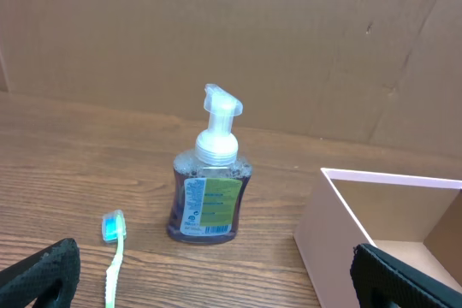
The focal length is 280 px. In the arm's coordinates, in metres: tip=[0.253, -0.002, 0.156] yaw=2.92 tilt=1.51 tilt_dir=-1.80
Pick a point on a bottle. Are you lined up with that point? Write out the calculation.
Bottle: pixel (212, 172)
Spot straight below the gripper: below the image
Error right in the image ≈ 0.006 m
Error up in the image ≈ 0.156 m
Image right, in the arm's axes = (cos(yaw), sin(yaw)) = (cos(2.92), sin(2.92)) = (-0.976, 0.220)
Image up, in the arm's axes = (-sin(yaw), cos(yaw)) = (-0.220, -0.976)
Move = error right · image right + error up · image up = 0.006 · (-0.976, 0.220) + 0.156 · (-0.220, -0.976) = (-0.040, -0.151) m
New position = tip + move = (0.253, -0.002) + (-0.040, -0.151) = (0.213, -0.153) m
Distance to move = √((-0.040)² + (-0.151)²) = 0.156 m
Lined up (within 0.02 m)? 0.156 ≥ 0.02, so no
